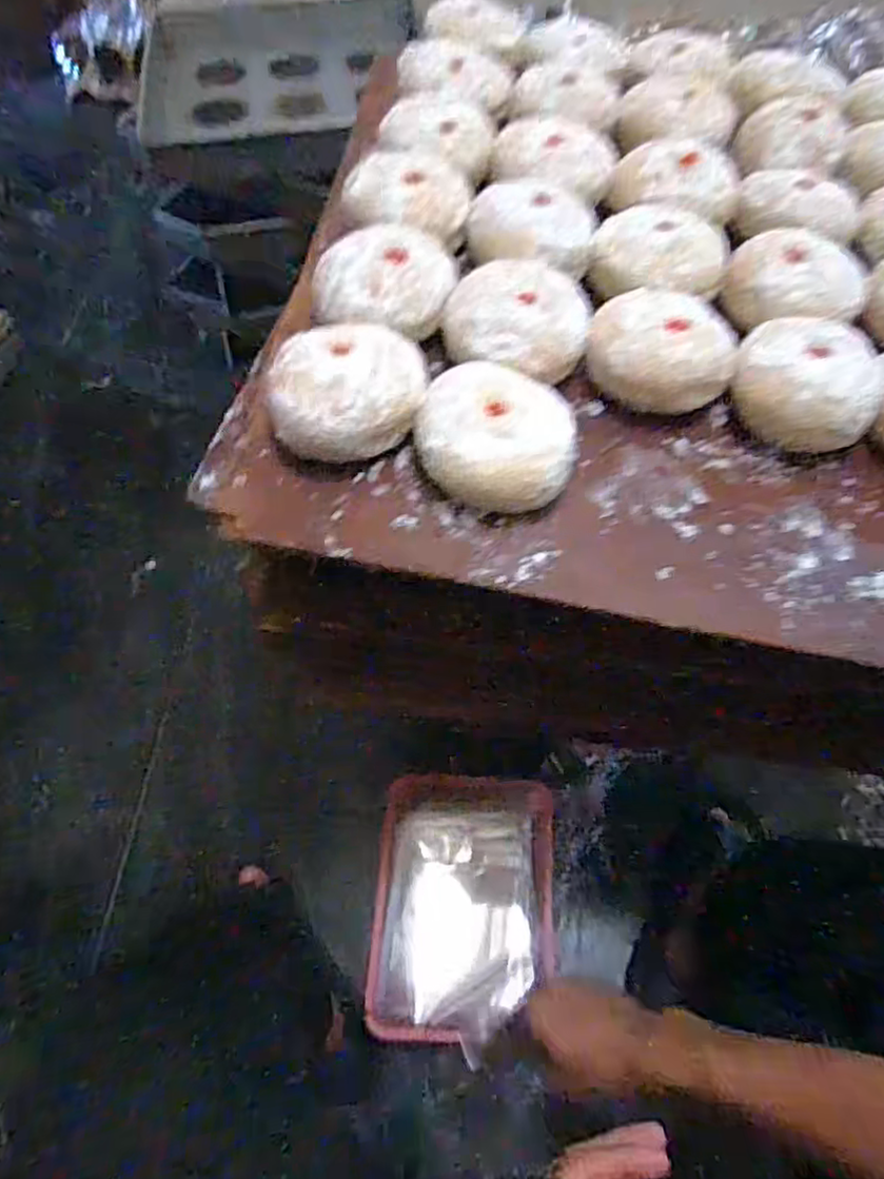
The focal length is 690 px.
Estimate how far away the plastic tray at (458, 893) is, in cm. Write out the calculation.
Edges: (448, 775), (448, 1046)
Real span ~ 31.1 cm
Span in pixels = 1046 - 775 = 271 px
Distance = focal length * real span / span in pixels = 690 * 31.1 / 271 = 79.2 cm
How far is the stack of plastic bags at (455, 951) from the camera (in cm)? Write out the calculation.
Edges: (501, 807), (470, 1064)
Real span ~ 29.3 cm
Span in pixels = sqrt((501 - 470)**2 + (1064 - 807)**2) = 259 px
Distance = focal length * real span / span in pixels = 690 * 29.3 / 259 = 78.1 cm
